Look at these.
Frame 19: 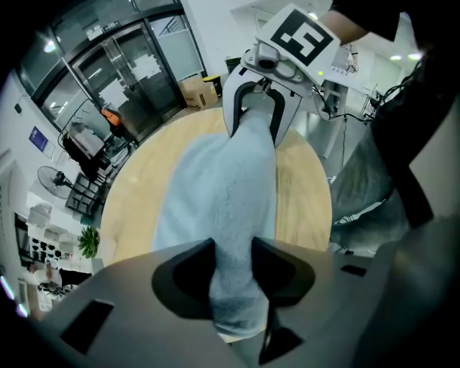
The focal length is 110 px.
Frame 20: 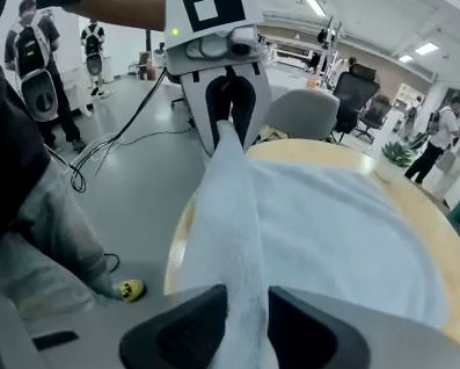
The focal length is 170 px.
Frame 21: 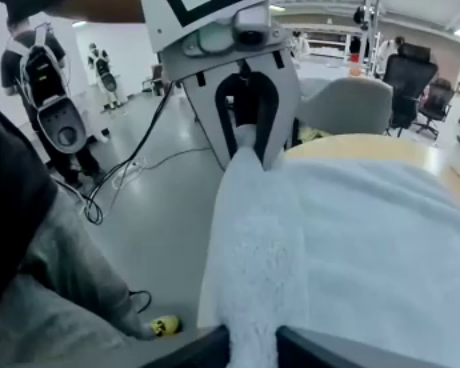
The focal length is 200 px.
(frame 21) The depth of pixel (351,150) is 0.31 meters.
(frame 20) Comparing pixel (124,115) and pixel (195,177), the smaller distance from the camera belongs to pixel (195,177).
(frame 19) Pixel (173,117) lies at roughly 2.28 meters from the camera.
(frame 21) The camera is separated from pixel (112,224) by 1.44 meters.
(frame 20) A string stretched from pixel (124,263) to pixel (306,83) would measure 1.67 meters.
